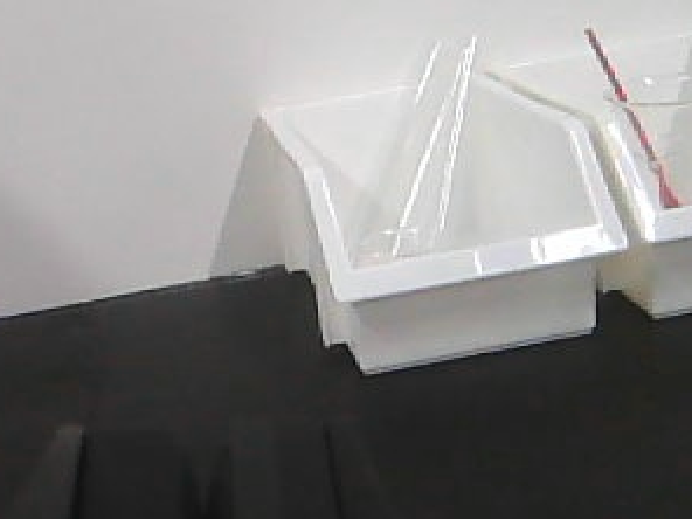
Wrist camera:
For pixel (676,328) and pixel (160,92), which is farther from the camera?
Pixel (160,92) is further away.
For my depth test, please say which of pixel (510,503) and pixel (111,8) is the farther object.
That would be pixel (111,8).
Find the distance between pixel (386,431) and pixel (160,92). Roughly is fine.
Approximately 308 millimetres.
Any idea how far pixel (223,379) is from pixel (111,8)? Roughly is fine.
Somewhere around 264 millimetres.
